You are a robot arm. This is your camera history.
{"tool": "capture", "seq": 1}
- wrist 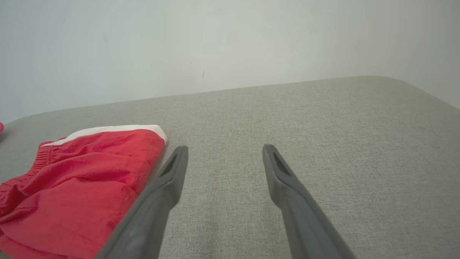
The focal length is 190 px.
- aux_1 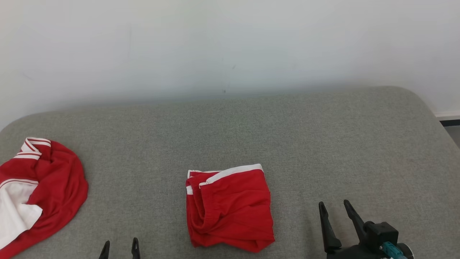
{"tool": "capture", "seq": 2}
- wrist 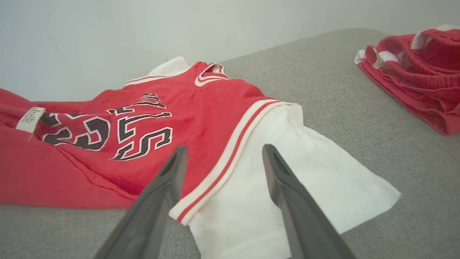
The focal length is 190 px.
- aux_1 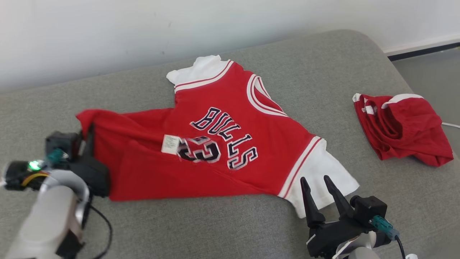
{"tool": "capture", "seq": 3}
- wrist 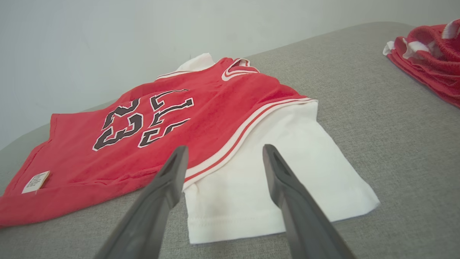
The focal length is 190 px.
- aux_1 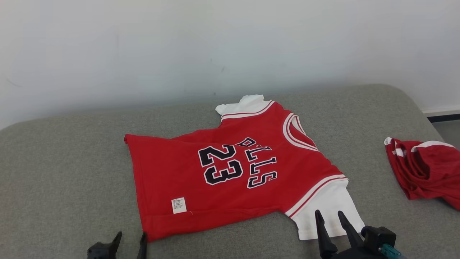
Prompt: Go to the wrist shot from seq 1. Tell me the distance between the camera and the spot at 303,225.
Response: Around 62 mm.

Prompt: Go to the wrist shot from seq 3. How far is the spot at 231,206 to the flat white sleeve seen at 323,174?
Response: Around 78 mm.

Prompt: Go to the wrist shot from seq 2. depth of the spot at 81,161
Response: Around 193 mm.

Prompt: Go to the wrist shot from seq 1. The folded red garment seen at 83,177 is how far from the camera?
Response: Around 181 mm.

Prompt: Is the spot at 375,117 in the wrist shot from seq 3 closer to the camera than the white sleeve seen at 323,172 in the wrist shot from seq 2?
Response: No.

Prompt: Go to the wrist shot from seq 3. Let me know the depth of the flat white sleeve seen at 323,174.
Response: Around 145 mm.

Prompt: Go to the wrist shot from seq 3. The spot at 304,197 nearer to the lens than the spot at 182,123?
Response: Yes.

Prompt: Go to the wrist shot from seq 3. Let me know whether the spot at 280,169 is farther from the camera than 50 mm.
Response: Yes.

